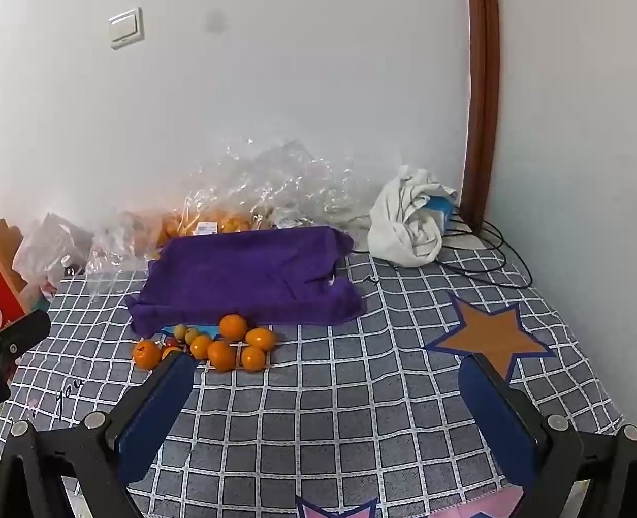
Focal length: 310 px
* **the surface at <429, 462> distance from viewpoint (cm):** 26.0
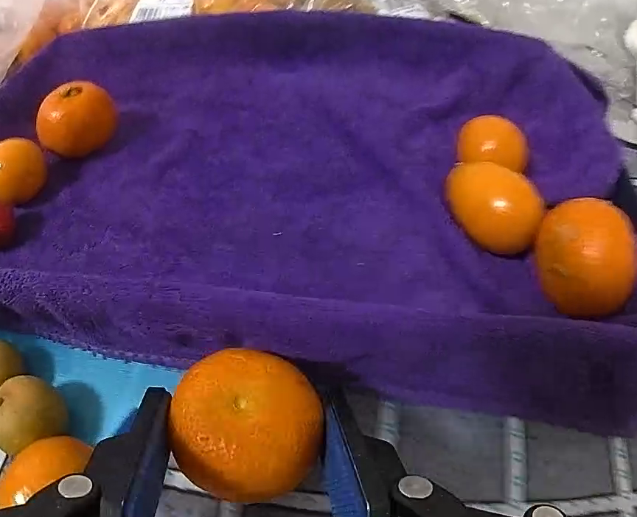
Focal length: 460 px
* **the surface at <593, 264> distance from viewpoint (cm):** 12.7
